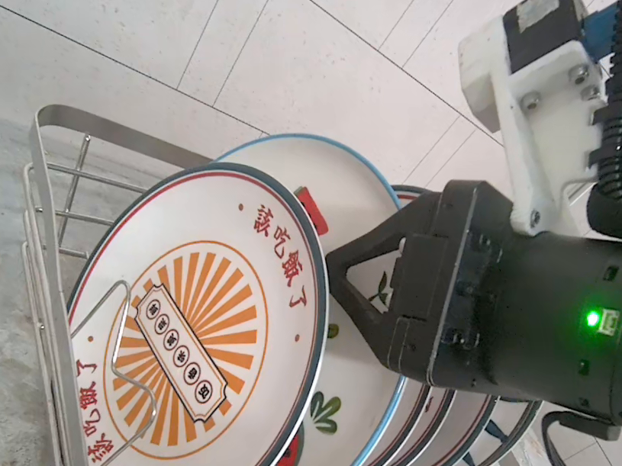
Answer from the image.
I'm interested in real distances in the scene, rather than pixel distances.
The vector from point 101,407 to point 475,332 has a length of 21.0 cm.
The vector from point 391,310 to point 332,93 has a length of 41.8 cm.
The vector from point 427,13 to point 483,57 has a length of 35.7 cm.
